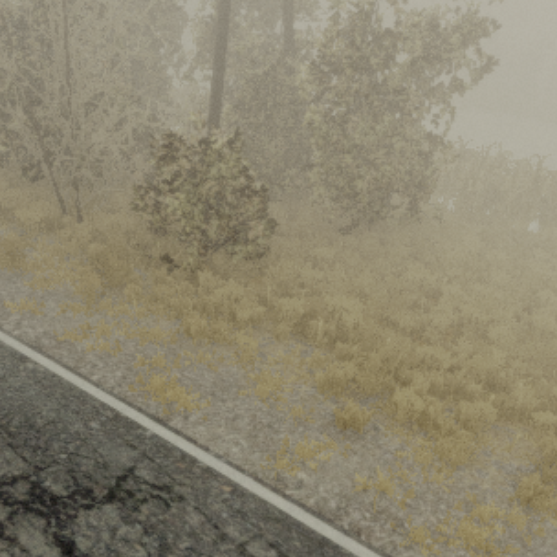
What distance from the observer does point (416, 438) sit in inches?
291

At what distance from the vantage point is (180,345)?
902 cm

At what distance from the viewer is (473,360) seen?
8.99 metres

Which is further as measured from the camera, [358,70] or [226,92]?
[226,92]

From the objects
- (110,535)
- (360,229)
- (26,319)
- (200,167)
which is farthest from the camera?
(360,229)

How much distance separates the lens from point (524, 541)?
5866 mm

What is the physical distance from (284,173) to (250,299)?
5.77 metres

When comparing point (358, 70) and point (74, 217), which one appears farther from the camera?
point (74, 217)

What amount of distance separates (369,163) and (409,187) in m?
1.05

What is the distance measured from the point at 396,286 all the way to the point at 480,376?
324cm

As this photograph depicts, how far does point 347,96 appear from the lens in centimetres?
1223

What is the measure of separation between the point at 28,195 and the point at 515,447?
37.3 ft

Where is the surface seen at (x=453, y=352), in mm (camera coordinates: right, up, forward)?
(2945, -1292, 9866)

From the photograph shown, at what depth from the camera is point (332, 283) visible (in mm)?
11850

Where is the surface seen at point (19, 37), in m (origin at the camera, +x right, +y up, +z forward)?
(-5.74, 5.13, 14.24)

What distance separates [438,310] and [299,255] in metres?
3.25

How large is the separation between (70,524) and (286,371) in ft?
13.8

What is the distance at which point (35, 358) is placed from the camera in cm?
793

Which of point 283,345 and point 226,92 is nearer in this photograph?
point 283,345

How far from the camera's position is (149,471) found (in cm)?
597

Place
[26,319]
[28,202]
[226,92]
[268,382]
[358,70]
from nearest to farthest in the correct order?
1. [268,382]
2. [26,319]
3. [358,70]
4. [28,202]
5. [226,92]

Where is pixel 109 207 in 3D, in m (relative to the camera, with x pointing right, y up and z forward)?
(-4.13, 1.59, 14.85)
